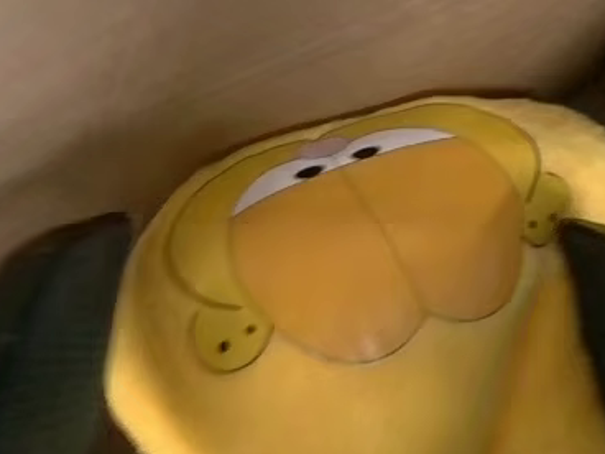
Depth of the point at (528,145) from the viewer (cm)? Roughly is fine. Approximately 10 cm.
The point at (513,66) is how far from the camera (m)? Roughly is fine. Approximately 0.12 m.
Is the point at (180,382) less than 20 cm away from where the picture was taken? Yes.
